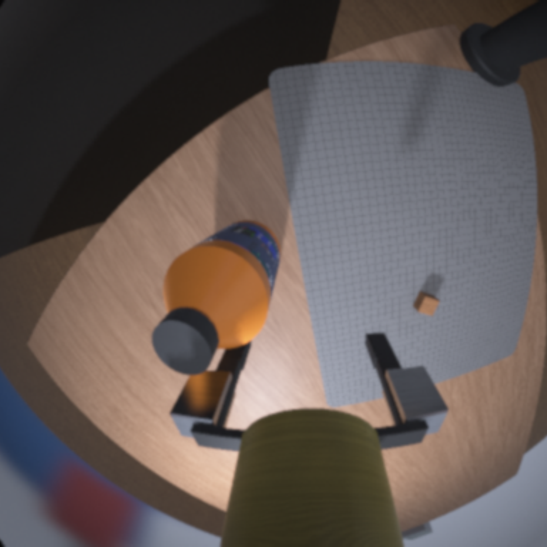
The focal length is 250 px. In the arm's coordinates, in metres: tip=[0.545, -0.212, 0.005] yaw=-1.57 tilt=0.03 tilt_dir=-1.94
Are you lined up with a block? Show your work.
Block: at (426, 304)
Spot straight below the gripper: (305, 291)
Offset right in the picture ≈ 0.135 m
Offset up in the picture ≈ -0.013 m
Picture right, in the arm's axes = (cos(yaw), sin(yaw)) = (cos(-1.57), sin(-1.57)) = (0.001, -1.000)
Picture up, in the arm's axes = (-sin(yaw), cos(yaw)) = (1.000, 0.001)
Move = offset right * picture right + offset up * picture up = 0.135 * (0.001, -1.000) + (-0.013) * (1.000, 0.001) = (-0.013, -0.135) m
New position = tip + move = (0.545, -0.212) + (-0.013, -0.135) = (0.532, -0.347) m
Distance to move = sqrt((-0.013)^2 + (-0.135)^2) = 0.136 m
Lined up (within 0.02 m)? 0.136 >= 0.02, so no
